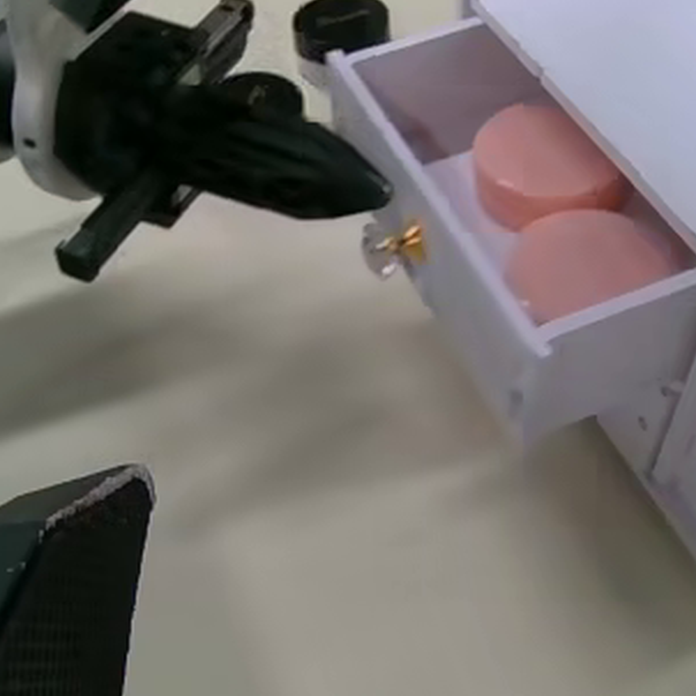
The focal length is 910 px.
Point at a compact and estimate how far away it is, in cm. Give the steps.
Location: (342, 26)
Edge pixels: (297, 44), (385, 5)
Span in the image = sqrt((385 - 297)^2 + (44 - 5)^2) = 96 px
Physical span ≈ 5.2 cm
Distance from the camera = focal length * physical span / span in the image = 910 * 5.2 / 96 = 49.3 cm
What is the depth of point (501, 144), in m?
0.301
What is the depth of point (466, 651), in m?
0.303
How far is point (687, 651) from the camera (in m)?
0.301
